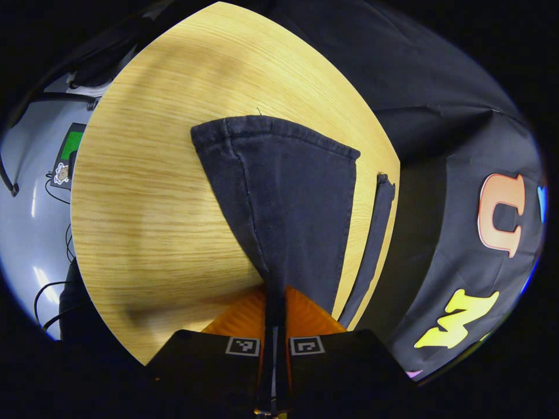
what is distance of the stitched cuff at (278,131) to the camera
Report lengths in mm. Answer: 110mm, roughly.
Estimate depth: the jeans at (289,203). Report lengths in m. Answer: Somewhere near 0.127m.
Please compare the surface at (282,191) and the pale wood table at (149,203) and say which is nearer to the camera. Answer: That would be the pale wood table at (149,203).
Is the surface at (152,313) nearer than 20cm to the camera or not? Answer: Yep.
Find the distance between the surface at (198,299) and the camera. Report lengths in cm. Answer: Around 9.2cm.
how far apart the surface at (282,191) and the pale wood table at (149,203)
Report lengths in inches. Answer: About 3.2in, straight-line.
